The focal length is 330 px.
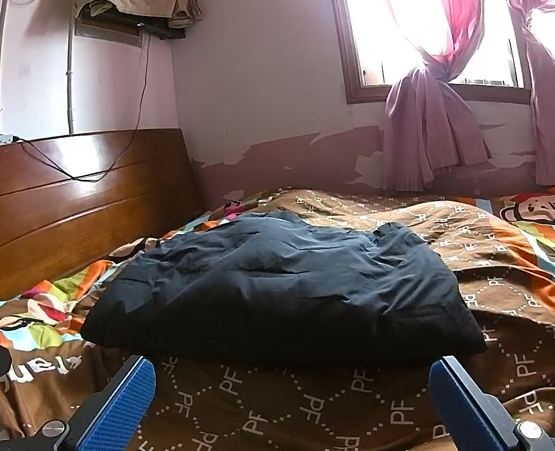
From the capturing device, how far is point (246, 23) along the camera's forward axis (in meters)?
1.459

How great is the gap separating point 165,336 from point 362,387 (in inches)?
9.98

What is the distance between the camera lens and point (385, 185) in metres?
1.375

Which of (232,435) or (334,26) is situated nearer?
(232,435)

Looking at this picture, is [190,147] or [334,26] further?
[190,147]

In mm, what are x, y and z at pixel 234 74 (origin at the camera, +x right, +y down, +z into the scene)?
(-222, -780, 1549)

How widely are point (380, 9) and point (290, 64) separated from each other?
51.6 centimetres

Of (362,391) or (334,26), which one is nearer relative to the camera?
(362,391)

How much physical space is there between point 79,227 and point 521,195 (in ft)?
5.587

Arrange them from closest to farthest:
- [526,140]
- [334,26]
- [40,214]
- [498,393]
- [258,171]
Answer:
1. [498,393]
2. [40,214]
3. [526,140]
4. [334,26]
5. [258,171]

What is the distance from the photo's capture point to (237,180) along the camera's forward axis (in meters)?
1.686

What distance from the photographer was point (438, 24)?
1.120m

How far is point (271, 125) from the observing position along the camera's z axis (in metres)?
1.557

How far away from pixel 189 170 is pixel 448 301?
1524 millimetres

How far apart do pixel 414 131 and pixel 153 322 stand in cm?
124.7

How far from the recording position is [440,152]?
1230 millimetres

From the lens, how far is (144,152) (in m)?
1.362

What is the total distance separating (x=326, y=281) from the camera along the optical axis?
37.7 centimetres

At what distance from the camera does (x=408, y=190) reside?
132.1 centimetres

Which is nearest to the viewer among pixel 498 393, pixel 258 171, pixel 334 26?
pixel 498 393

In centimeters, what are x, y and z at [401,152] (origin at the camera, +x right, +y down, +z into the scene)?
(52.1, -31.8, 130.2)

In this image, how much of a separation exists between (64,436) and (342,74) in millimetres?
1567

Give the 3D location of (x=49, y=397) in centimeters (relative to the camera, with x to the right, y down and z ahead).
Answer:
(-30.7, 21.3, 31.0)
